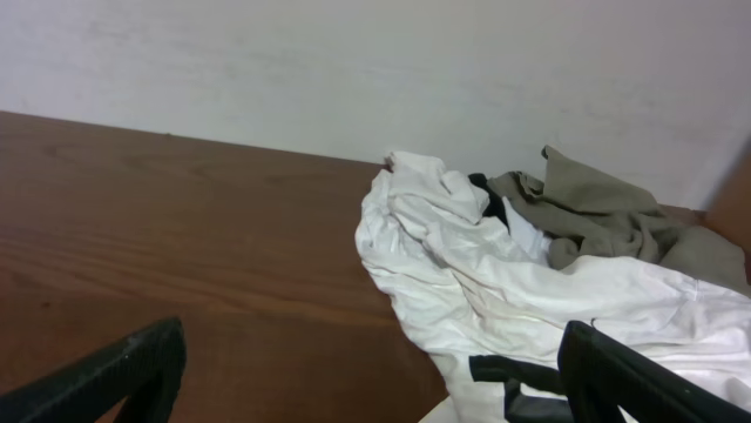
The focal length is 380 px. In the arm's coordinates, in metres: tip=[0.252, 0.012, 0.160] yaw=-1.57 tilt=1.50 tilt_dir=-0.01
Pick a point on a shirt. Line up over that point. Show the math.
Shirt: at (471, 272)
Going straight down, the gripper lands: below the picture
Offset right in the picture ≈ 0.102 m
Offset up in the picture ≈ 0.212 m
Picture right, in the arm's axes = (cos(yaw), sin(yaw)) = (cos(-1.57), sin(-1.57)) = (0.001, -1.000)
Picture up, in the arm's axes = (-sin(yaw), cos(yaw)) = (1.000, 0.001)
Move = offset right * picture right + offset up * picture up = 0.102 * (0.001, -1.000) + 0.212 * (1.000, 0.001) = (0.212, -0.102) m
Target = tip + move = (0.252, 0.012) + (0.212, -0.102) = (0.464, -0.090) m
Length of the move = sqrt(0.212^2 + (-0.102)^2) = 0.235 m
Lined up already (within 0.02 m)? 0.235 >= 0.02, so no
